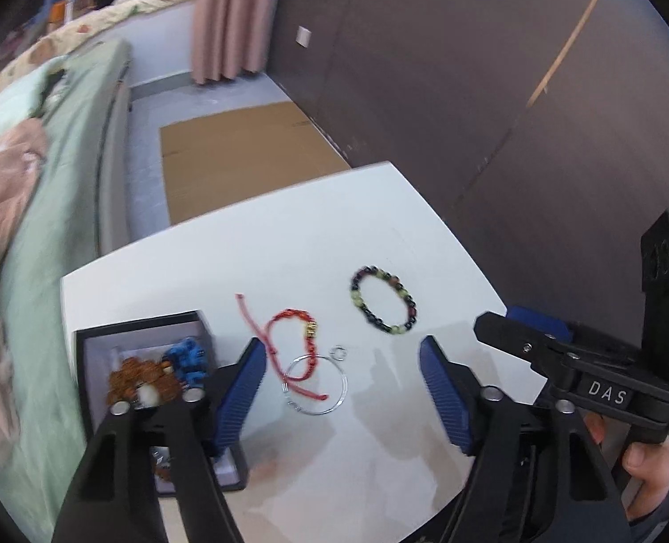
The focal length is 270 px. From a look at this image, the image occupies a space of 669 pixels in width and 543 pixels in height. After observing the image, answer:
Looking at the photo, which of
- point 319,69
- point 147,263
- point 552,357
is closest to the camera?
point 552,357

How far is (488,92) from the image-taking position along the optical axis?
462mm

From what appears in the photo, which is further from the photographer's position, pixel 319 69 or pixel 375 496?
pixel 319 69

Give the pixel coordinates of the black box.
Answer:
(92, 341)

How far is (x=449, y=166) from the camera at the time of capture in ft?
2.16

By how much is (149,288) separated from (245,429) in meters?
0.15

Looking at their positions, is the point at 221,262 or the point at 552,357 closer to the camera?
the point at 552,357

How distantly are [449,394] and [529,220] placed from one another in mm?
622

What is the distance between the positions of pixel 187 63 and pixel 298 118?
82.5cm

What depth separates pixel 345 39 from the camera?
73.5 centimetres

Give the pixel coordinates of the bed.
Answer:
(52, 172)

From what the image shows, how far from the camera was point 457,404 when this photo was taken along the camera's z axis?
7.0cm

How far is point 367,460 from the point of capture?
7.26 inches

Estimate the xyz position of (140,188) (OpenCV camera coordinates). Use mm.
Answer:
(-706, -302, 774)

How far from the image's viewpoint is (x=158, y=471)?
0.12 metres

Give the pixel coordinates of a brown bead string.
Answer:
[137, 376]

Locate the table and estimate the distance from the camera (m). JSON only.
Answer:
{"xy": [297, 236], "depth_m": 0.274}

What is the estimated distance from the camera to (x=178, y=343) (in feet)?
0.62

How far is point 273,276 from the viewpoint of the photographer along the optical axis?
0.811 feet

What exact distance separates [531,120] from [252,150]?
0.95 metres

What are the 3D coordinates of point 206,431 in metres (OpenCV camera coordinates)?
(-0.035, 0.044, 0.059)
